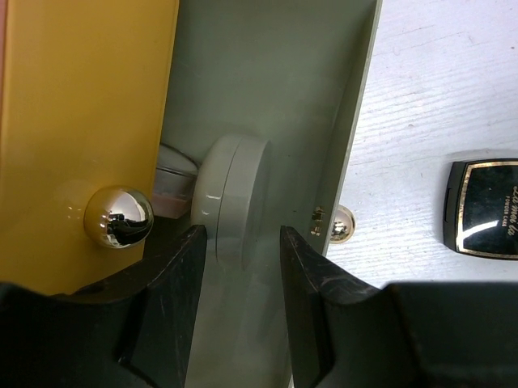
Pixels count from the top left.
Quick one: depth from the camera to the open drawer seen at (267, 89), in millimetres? roughly 212 millimetres
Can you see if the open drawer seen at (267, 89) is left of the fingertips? no
